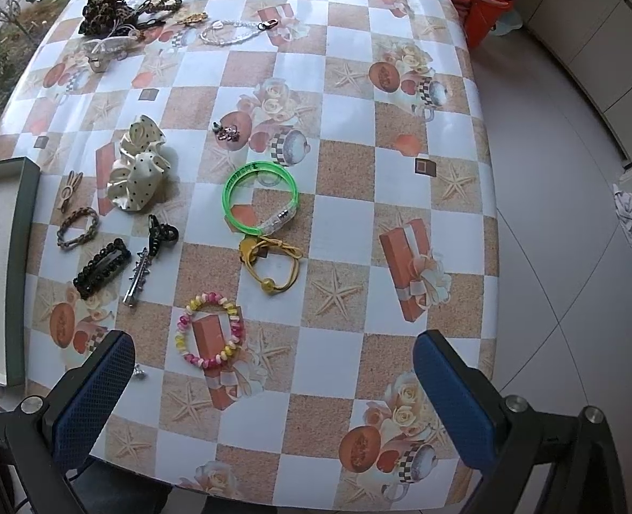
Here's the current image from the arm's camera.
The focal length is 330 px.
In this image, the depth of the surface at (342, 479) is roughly 0.283 metres.
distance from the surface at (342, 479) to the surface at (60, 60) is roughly 0.709 metres
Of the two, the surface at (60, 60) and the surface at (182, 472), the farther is the surface at (60, 60).
